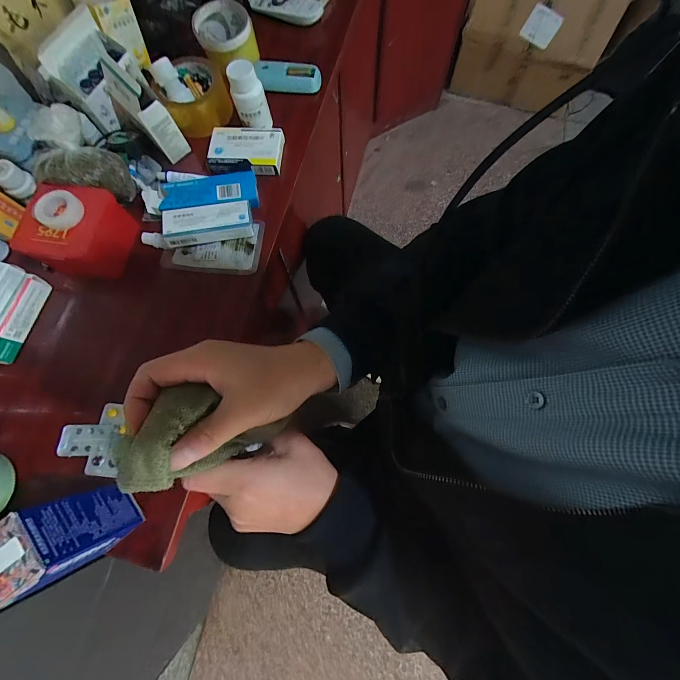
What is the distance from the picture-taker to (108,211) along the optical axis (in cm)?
39.5

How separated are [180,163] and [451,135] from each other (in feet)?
4.016

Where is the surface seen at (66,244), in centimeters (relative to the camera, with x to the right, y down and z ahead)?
(-31.8, -11.1, 36.6)

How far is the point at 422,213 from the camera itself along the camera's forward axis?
3.695 feet

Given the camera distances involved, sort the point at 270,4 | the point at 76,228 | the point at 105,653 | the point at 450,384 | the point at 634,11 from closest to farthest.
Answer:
the point at 450,384 → the point at 76,228 → the point at 270,4 → the point at 105,653 → the point at 634,11

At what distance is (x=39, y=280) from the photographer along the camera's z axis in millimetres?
398

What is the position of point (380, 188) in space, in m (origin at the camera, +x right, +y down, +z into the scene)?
(0.145, -0.545, 1.135)

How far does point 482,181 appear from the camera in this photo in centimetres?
117.9

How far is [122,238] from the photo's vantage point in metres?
0.406

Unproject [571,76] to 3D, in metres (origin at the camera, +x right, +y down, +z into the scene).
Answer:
(0.902, -1.025, 1.226)

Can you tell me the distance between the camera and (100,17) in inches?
17.24

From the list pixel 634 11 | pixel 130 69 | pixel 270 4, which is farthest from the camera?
pixel 634 11

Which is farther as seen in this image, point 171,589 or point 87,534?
point 171,589

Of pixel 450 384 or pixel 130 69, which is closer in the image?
pixel 450 384

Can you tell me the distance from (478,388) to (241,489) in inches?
7.49

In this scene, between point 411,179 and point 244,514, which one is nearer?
point 244,514

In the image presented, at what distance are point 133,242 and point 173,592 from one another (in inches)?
43.09

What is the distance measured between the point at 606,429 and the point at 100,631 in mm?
1313

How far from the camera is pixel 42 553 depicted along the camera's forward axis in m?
0.232

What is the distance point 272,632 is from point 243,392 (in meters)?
0.862

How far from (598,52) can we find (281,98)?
60.62 inches

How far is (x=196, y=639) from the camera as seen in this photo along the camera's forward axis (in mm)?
778

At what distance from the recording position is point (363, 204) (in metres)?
1.105
